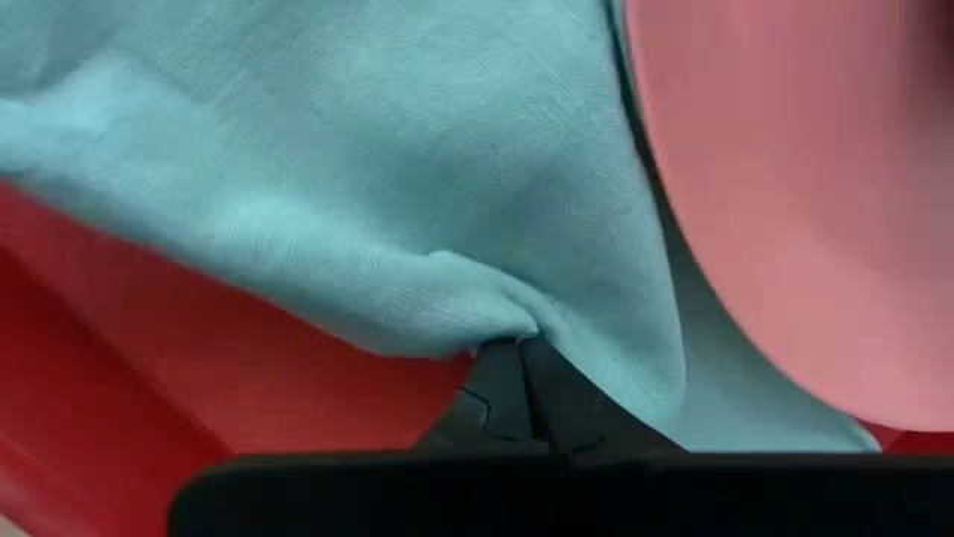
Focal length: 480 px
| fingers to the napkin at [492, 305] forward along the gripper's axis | 0.6 centimetres |
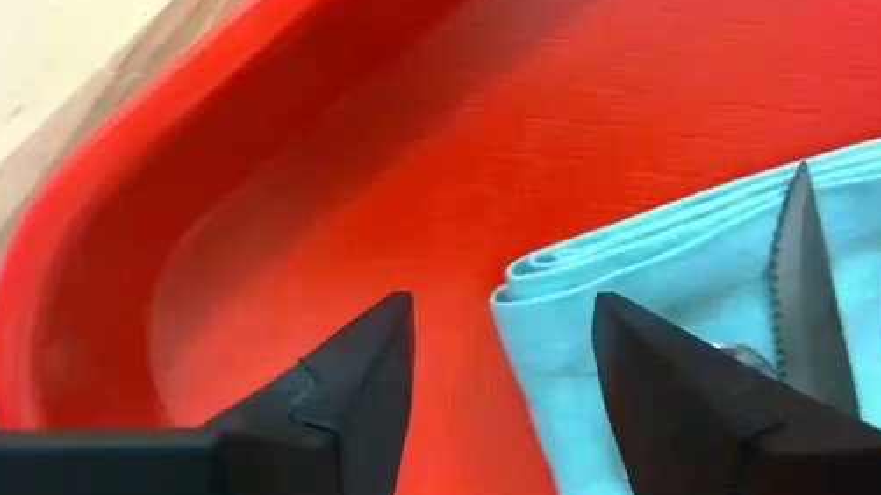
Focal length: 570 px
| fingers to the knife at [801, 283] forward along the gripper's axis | 1.9 centimetres |
